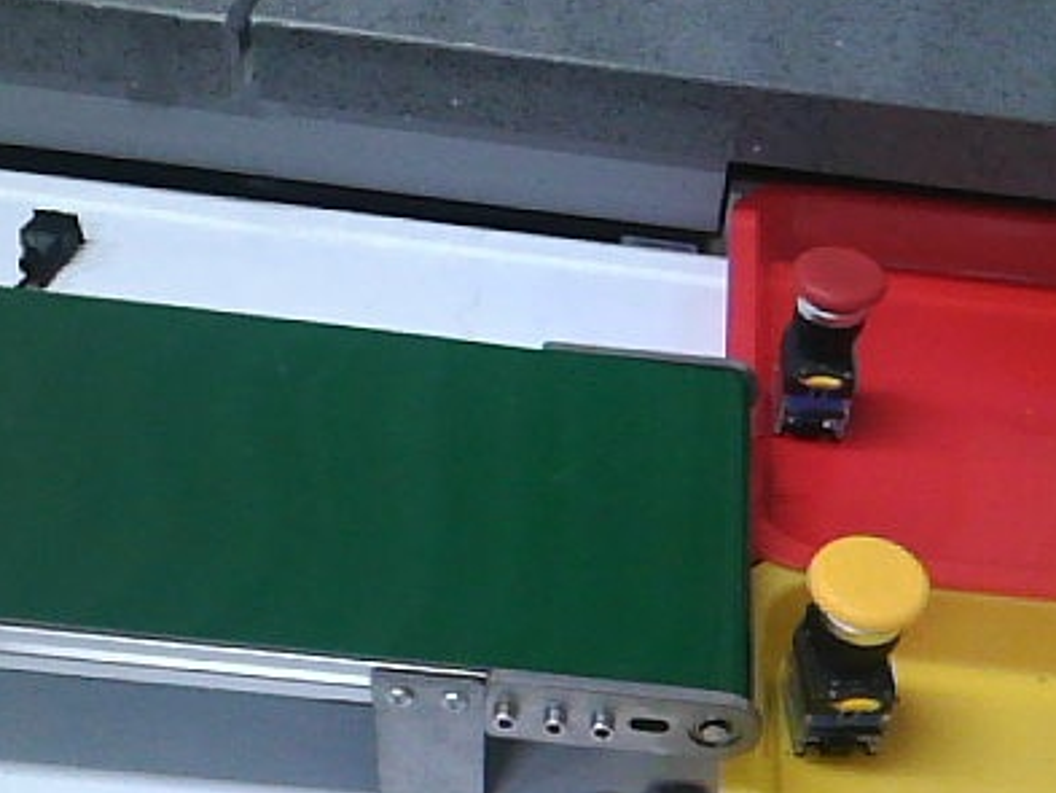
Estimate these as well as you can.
Imagine wiping the image blank with a sideways stroke beginning at the left border. Does the red button located at [839, 280] vanish ahead of the centre point?
(A) yes
(B) no

(B)

Pushed sideways the short way to the frame's border, which border does the red button located at [839, 280] hit, right or left?
(A) left
(B) right

(B)

